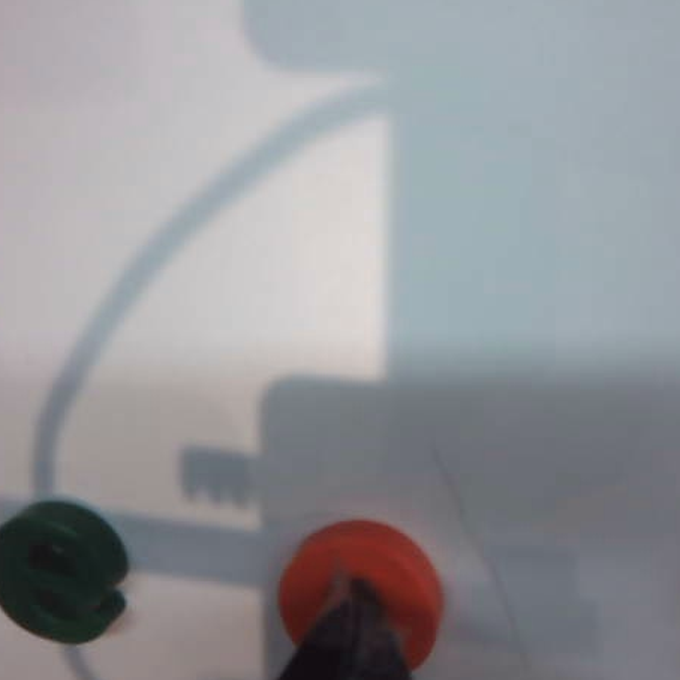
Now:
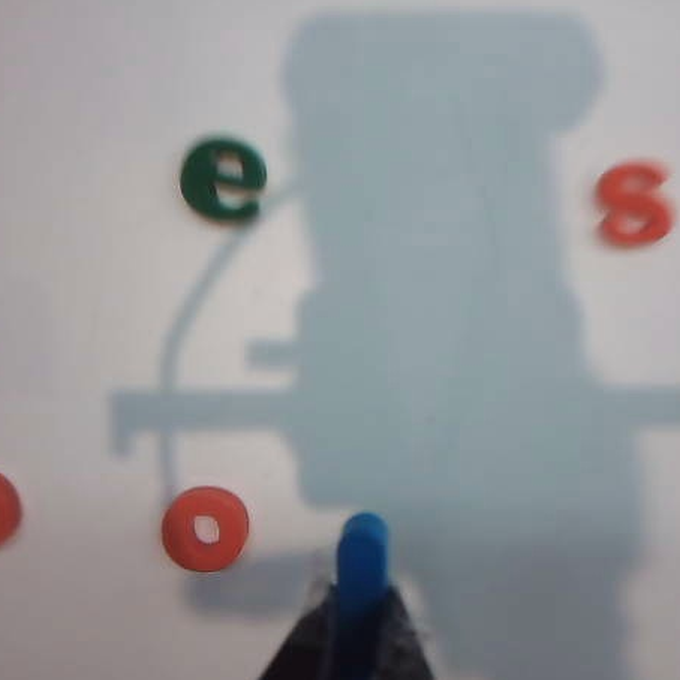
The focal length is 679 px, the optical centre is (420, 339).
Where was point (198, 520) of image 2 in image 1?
out of view
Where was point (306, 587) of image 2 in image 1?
out of view
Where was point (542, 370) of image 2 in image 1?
out of view
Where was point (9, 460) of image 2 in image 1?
out of view
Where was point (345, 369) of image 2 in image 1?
out of view
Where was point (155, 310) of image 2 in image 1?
out of view
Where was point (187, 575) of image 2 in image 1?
out of view
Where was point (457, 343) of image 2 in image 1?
out of view
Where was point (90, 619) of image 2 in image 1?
out of view
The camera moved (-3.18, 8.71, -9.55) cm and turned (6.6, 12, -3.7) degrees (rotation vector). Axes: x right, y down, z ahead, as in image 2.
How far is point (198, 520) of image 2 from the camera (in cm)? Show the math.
In image 1: out of view, so can't triangulate
Depth ≈ 20.2 cm
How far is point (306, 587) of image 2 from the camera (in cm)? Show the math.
In image 1: out of view, so can't triangulate
Depth ≈ 20.8 cm
